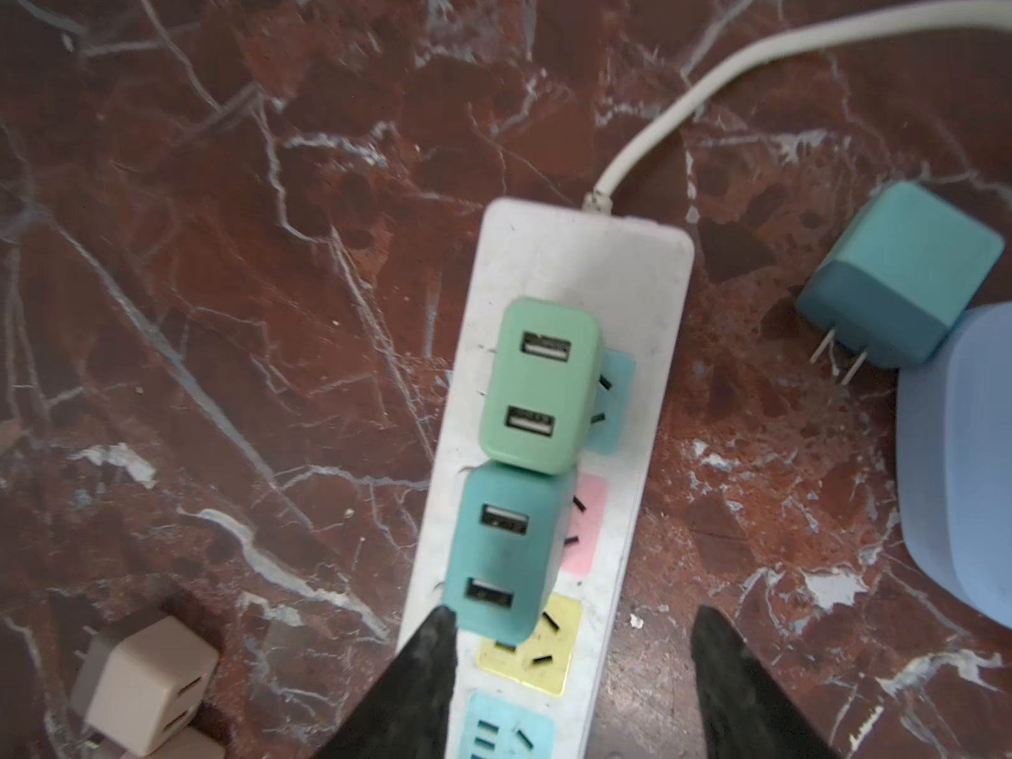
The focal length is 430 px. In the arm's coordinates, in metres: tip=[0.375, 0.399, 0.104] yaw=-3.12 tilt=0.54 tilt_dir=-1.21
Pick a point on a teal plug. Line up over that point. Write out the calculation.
Teal plug: pixel (506, 555)
Where the gripper would land: (595, 540)
Offset right in the image: about -0.017 m
Offset up in the image: about 0.010 m (as if seen from straight overhead; perspective puts the point's pixel below the landing spot)
Image right, in the arm's axes = (cos(yaw), sin(yaw)) = (cos(-3.12), sin(-3.12)) = (-1.000, -0.022)
Image up, in the arm's axes = (-sin(yaw), cos(yaw)) = (0.022, -1.000)
Move = offset right * image right + offset up * image up = -0.017 * (-1.000, -0.022) + 0.010 * (0.022, -1.000) = (0.017, -0.010) m
New position = tip + move = (0.375, 0.399) + (0.017, -0.010) = (0.392, 0.389) m
Distance to move = sqrt(0.017^2 + (-0.010)^2) = 0.01972 m
Lined up to begin with (within 0.02 m)? 0.01972 < 0.02, so yes
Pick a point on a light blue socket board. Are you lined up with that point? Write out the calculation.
Light blue socket board: pixel (489, 713)
Where the gripper would land: (595, 540)
Offset right in the image: about -0.039 m
Offset up in the image: about -0.061 m
Image right, in the arm's axes = (cos(yaw), sin(yaw)) = (cos(-3.12), sin(-3.12)) = (-1.000, -0.022)
Image up, in the arm's axes = (-sin(yaw), cos(yaw)) = (0.022, -1.000)
Move = offset right * image right + offset up * image up = -0.039 * (-1.000, -0.022) + (-0.061) * (0.022, -1.000) = (0.038, 0.062) m
New position = tip + move = (0.375, 0.399) + (0.038, 0.062) = (0.413, 0.461) m
Distance to move = sqrt(0.038^2 + 0.062^2) = 0.073 m
Lined up (within 0.02 m)? 0.073 >= 0.02, so no
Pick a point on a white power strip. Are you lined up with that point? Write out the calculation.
White power strip: pixel (611, 267)
Where the gripper would land: (595, 540)
Offset right in the image: about 0.007 m
Offset up in the image: about 0.091 m
Image right, in the arm's axes = (cos(yaw), sin(yaw)) = (cos(-3.12), sin(-3.12)) = (-1.000, -0.022)
Image up, in the arm's axes = (-sin(yaw), cos(yaw)) = (0.022, -1.000)
Move = offset right * image right + offset up * image up = 0.007 * (-1.000, -0.022) + 0.091 * (0.022, -1.000) = (-0.005, -0.091) m
New position = tip + move = (0.375, 0.399) + (-0.005, -0.091) = (0.370, 0.308) m
Distance to move = sqrt((-0.005)^2 + (-0.091)^2) = 0.091 m
Lined up (within 0.02 m)? 0.091 >= 0.02, so no
